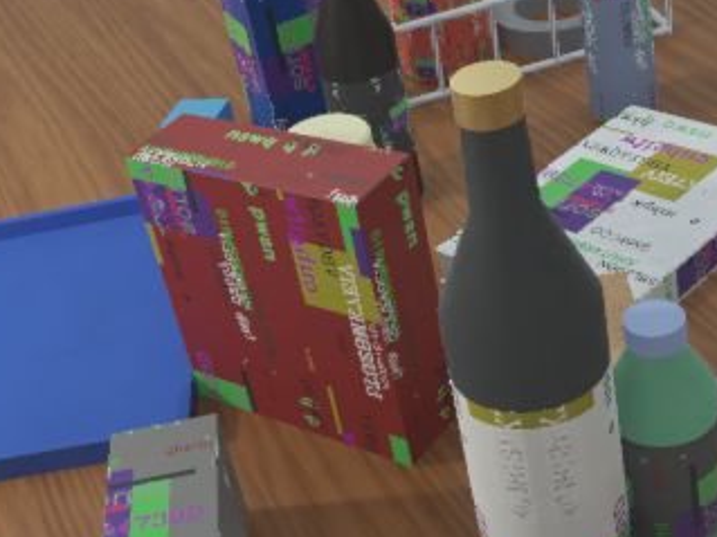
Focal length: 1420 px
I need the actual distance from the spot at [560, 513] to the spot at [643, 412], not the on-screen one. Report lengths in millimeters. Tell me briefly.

My estimate is 66 mm.

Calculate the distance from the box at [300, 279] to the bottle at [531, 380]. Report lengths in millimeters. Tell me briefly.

It comes to 215 mm.

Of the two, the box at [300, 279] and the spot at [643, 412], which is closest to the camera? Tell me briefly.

The nearer one is the spot at [643, 412].

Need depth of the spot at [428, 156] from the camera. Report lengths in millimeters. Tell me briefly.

I'd say 1160 mm.

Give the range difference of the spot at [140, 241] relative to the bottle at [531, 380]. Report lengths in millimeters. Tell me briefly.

491 mm farther.

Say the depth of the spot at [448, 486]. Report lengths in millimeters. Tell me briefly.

Depth: 836 mm.

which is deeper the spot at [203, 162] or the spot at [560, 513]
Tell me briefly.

The spot at [203, 162], it's more distant.

